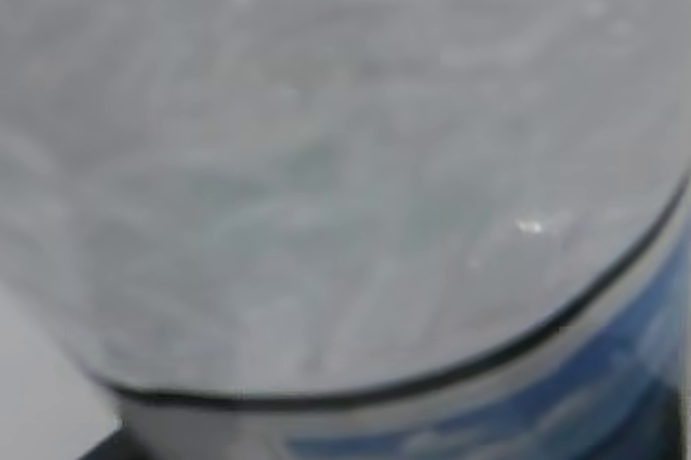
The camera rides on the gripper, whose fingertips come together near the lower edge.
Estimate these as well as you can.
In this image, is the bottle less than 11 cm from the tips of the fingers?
no
